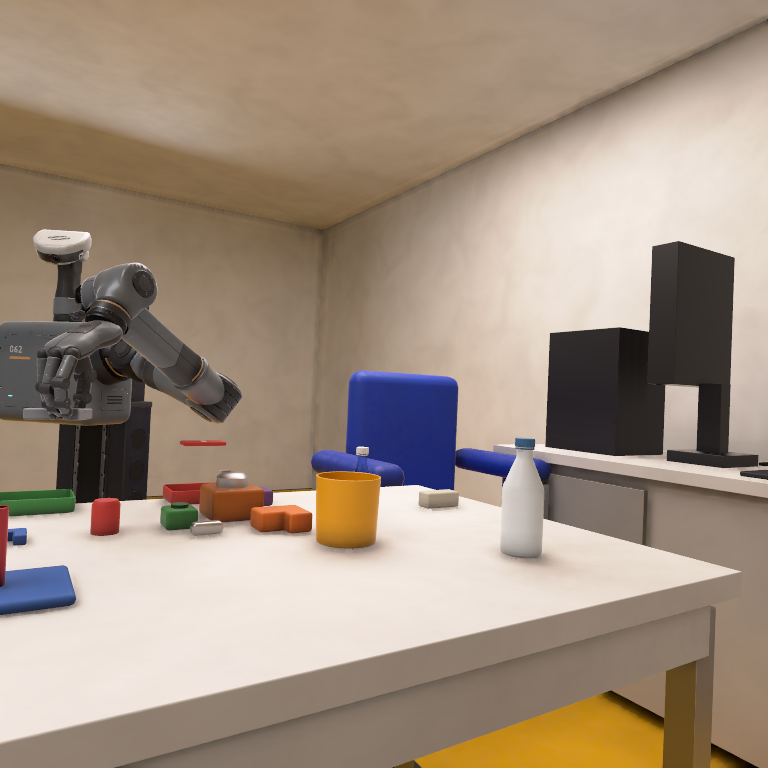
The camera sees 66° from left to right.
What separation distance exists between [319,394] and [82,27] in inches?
150.48

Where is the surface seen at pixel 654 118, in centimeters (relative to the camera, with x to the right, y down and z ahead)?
(136.6, -134.1, 299.5)

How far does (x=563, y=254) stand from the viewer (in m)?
3.455

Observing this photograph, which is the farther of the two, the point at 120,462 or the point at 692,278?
the point at 692,278

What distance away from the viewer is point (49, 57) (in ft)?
10.224

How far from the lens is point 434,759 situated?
165.5 centimetres

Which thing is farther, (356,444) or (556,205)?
(556,205)

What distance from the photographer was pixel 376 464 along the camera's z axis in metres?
1.886

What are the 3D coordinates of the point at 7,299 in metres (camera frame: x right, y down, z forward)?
(-3.008, -0.675, 4.736)

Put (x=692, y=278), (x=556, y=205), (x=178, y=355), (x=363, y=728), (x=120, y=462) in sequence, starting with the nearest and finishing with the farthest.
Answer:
(x=363, y=728) → (x=178, y=355) → (x=120, y=462) → (x=692, y=278) → (x=556, y=205)

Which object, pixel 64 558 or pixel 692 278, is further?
pixel 692 278

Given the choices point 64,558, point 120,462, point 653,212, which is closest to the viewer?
point 64,558

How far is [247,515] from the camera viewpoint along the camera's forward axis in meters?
1.123

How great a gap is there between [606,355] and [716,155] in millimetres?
1250

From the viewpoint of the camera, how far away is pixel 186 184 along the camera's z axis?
4.996 m

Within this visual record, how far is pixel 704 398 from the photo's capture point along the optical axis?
81.69 inches

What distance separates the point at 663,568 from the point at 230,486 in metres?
0.762

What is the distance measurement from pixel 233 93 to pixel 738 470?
3176mm

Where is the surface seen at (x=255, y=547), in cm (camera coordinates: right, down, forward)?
(-20.4, 26.0, 94.2)

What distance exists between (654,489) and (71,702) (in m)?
1.811

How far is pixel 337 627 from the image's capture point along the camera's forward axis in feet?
2.091

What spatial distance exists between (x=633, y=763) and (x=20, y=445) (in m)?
4.829

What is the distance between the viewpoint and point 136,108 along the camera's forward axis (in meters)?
3.652
